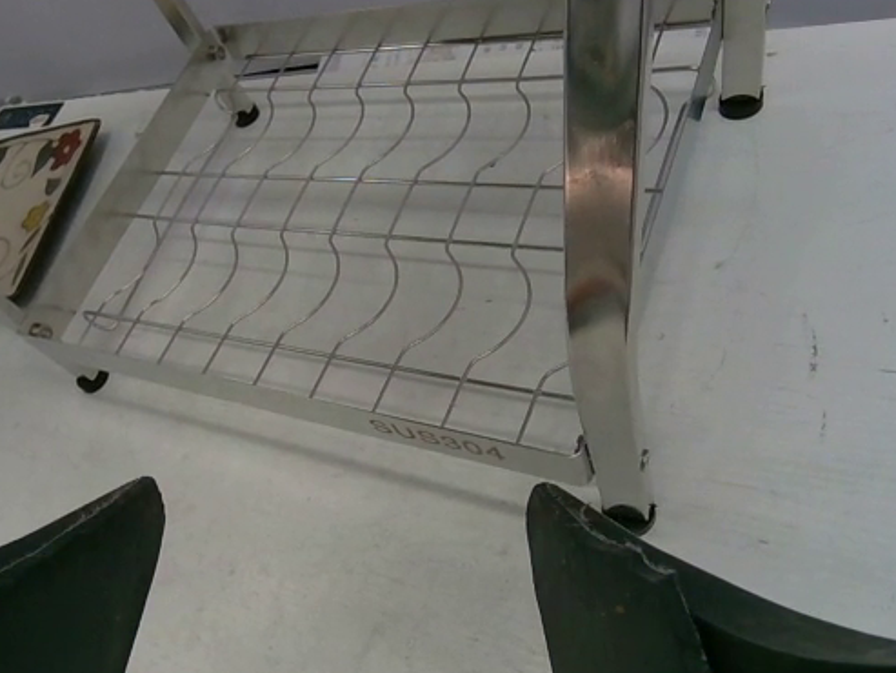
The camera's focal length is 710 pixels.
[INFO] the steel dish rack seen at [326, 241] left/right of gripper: left
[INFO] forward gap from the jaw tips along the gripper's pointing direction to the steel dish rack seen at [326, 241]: 32.5cm
